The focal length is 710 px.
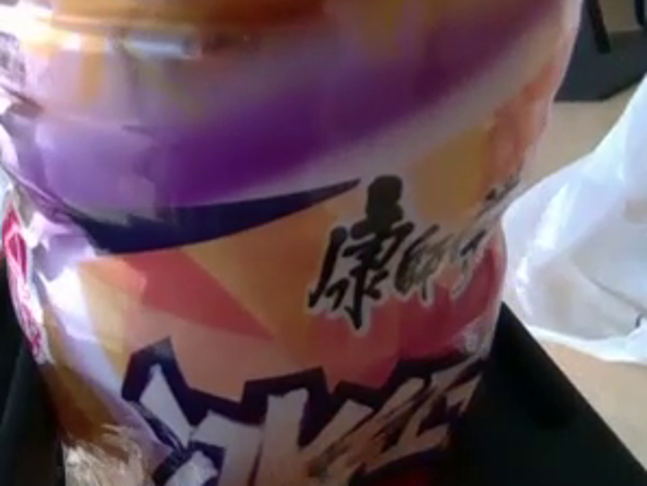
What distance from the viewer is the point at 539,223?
0.536 m

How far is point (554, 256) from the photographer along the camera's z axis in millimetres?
515

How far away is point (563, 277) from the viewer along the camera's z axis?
0.504 meters

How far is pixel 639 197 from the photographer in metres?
0.553

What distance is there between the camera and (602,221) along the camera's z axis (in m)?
0.535
